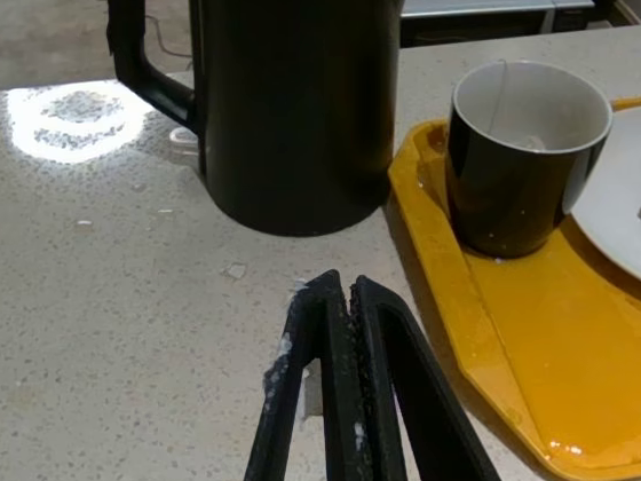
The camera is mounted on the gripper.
In the wrist camera's frame, what's the left/right, up/down and forward/back translation from the yellow tray seen at column 640, row 384 to the mug seen at column 529, row 112? (in m) Count left and down and forward as positive. Answer: [+0.047, -0.169, +0.049]
Is the mug skinnier than 0.041 m? Answer yes or no. Answer: no
